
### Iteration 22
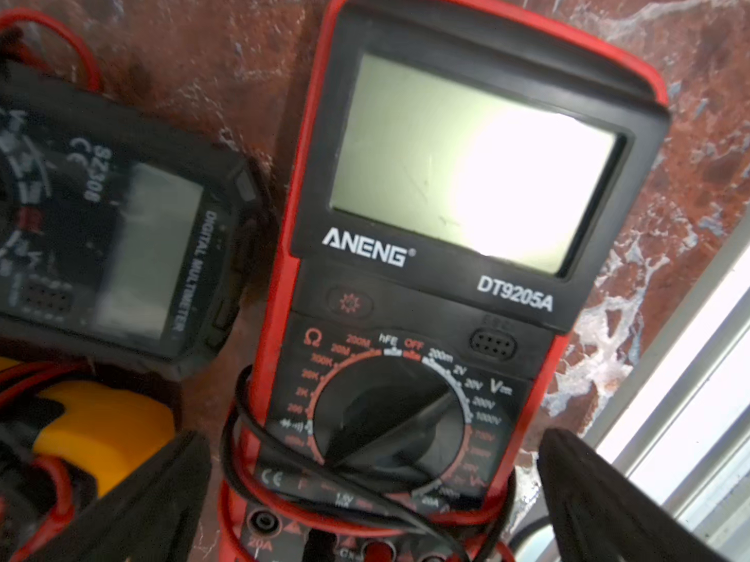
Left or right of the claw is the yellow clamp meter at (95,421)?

Left.


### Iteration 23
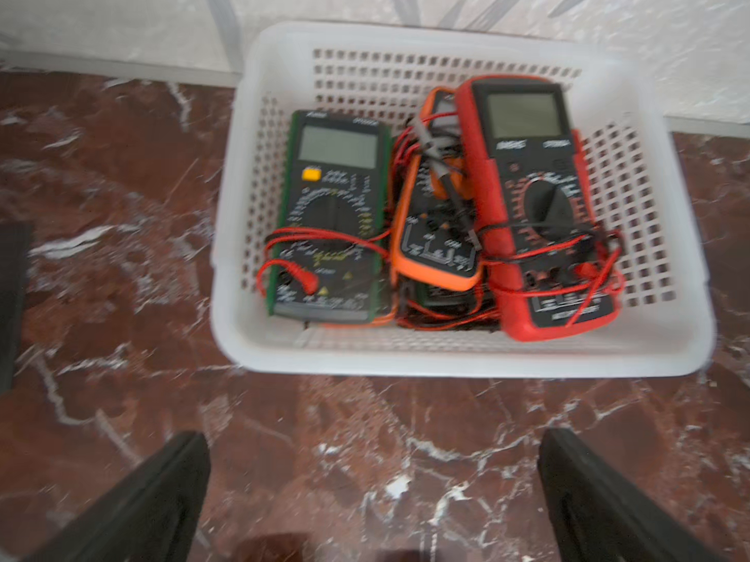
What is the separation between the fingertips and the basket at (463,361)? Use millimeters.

143 mm.

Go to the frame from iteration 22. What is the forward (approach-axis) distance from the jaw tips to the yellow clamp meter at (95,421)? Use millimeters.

14 mm.

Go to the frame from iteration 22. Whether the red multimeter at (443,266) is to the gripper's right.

Yes.

